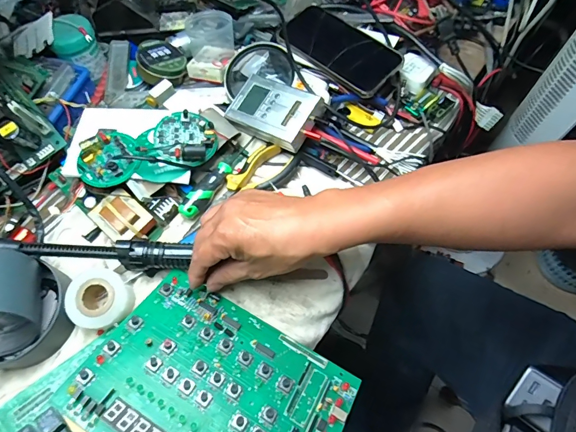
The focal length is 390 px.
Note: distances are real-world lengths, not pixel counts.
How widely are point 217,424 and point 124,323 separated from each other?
0.408 ft

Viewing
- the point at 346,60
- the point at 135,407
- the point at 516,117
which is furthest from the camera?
the point at 516,117

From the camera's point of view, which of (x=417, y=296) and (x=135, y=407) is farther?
(x=417, y=296)

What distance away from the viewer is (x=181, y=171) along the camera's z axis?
0.437m

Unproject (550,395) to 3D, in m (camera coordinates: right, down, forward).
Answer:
(0.247, 0.169, 0.381)

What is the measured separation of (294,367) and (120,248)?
0.674 feet

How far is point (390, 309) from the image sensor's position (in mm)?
635

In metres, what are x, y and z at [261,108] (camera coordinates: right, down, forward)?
(-0.031, -0.128, 0.467)

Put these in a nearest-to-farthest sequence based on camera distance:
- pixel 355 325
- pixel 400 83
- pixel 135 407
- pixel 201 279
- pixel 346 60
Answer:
pixel 135 407, pixel 201 279, pixel 400 83, pixel 346 60, pixel 355 325

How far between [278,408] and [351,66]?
486 millimetres

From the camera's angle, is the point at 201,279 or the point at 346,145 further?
the point at 346,145

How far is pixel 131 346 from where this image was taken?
1.141 ft

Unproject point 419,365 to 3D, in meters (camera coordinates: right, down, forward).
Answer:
(0.215, 0.246, 0.654)

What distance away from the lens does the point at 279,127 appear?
1.475ft

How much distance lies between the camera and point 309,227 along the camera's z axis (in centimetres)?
33.6

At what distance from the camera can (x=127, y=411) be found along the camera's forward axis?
307mm

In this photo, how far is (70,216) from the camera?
453mm

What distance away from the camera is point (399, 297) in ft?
2.090

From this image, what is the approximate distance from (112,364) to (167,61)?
391 mm

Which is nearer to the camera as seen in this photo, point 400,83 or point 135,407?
point 135,407

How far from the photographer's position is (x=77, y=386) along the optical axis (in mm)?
317

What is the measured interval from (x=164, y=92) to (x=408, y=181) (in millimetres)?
333

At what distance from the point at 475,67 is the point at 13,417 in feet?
2.268
